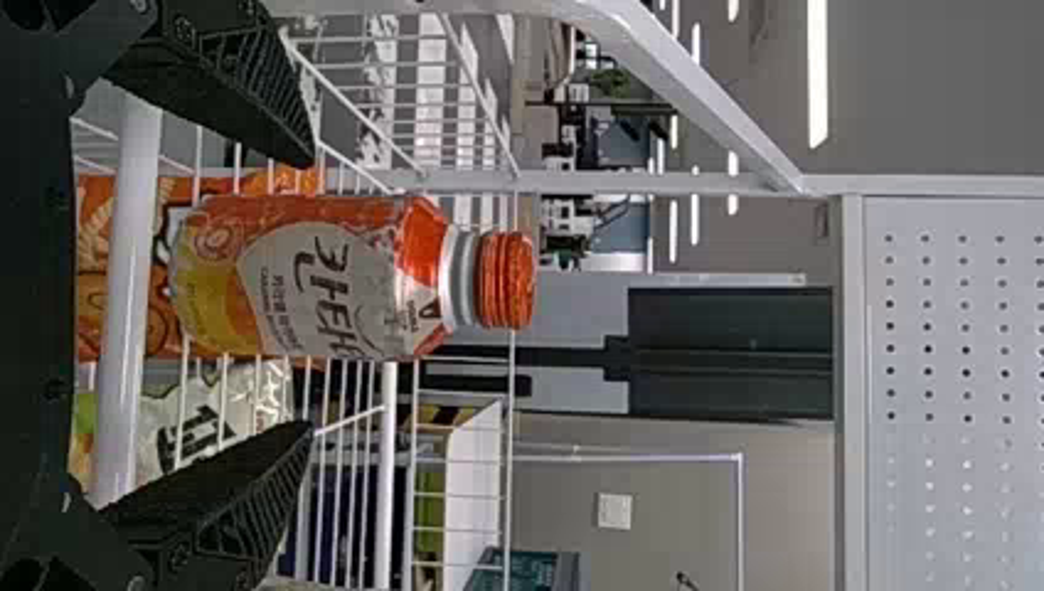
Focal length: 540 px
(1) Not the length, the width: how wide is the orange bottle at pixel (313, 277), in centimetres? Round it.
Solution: 6 centimetres wide.
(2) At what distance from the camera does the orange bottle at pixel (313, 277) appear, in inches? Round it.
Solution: Its depth is about 7 inches.
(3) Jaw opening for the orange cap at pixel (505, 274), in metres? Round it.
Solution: roughly 0.02 metres
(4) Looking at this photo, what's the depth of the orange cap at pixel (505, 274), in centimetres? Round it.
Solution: 19 centimetres, roughly.
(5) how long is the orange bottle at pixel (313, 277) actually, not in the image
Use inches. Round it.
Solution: My estimate is 5 inches.
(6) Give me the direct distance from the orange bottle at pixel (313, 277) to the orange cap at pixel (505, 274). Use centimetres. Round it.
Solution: Best guess: 7 centimetres.
